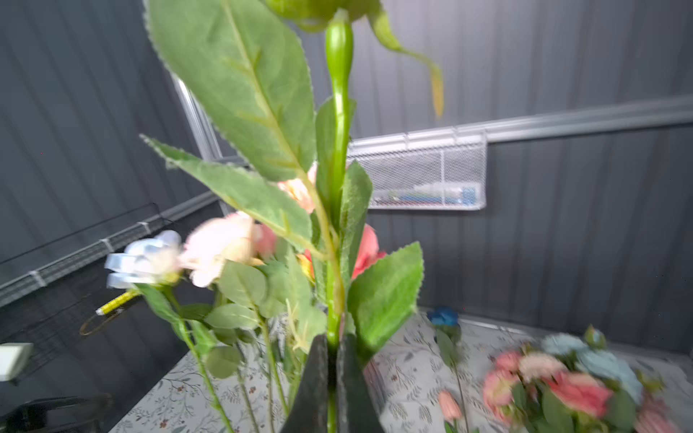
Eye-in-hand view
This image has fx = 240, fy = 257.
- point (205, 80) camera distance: 0.066m.
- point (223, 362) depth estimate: 0.265m.
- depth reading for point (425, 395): 0.508m.
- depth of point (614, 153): 0.417m.
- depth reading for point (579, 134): 0.427m.
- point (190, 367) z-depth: 0.687m.
